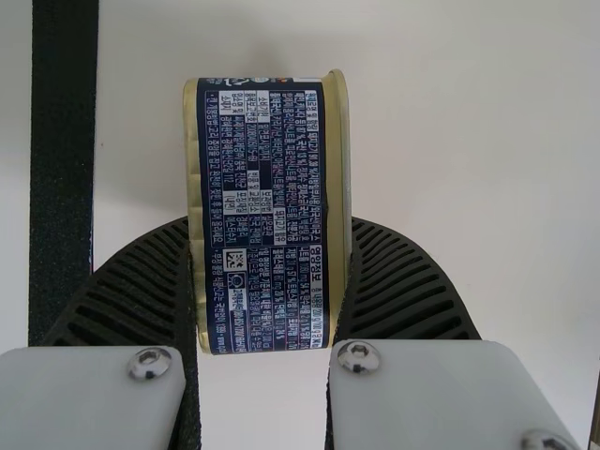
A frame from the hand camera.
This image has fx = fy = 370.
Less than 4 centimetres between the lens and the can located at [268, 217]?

No.

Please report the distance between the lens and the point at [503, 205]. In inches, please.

8.3 inches.

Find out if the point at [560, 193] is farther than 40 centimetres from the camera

No.

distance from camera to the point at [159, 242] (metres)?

0.106 metres.

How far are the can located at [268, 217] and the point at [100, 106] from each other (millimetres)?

107 millimetres.

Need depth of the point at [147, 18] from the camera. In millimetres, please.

157 millimetres.

